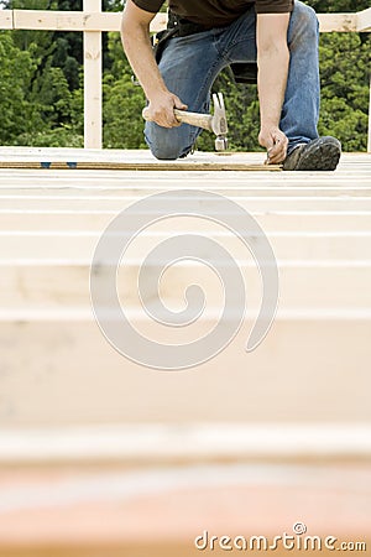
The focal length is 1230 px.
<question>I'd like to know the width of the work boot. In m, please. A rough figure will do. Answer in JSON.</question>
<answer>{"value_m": 0.1}</answer>
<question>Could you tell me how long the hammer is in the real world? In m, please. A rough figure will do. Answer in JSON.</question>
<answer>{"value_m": 0.3}</answer>
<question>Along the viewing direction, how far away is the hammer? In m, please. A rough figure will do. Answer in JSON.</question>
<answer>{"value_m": 4.9}</answer>
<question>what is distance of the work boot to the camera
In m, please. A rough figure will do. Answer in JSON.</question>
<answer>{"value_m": 4.8}</answer>
